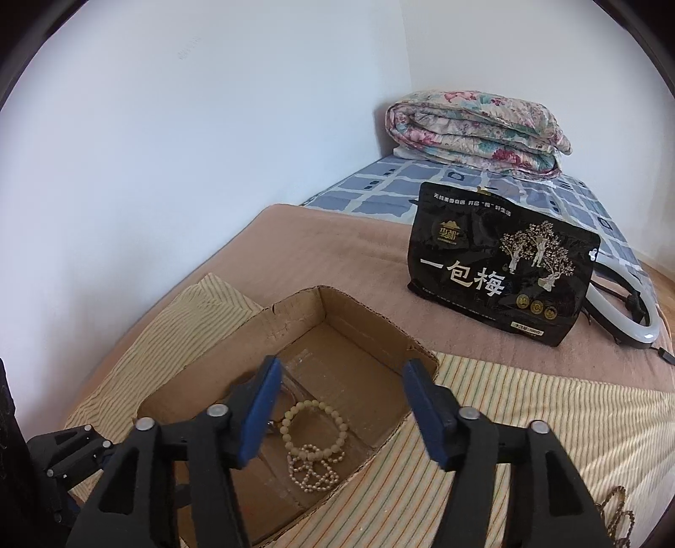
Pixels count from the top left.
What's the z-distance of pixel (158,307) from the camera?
38.9 centimetres
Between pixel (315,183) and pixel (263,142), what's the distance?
23.1 centimetres
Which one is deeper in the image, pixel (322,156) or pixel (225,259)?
pixel (322,156)
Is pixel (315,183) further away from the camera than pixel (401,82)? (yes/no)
no
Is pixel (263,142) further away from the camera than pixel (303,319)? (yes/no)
yes
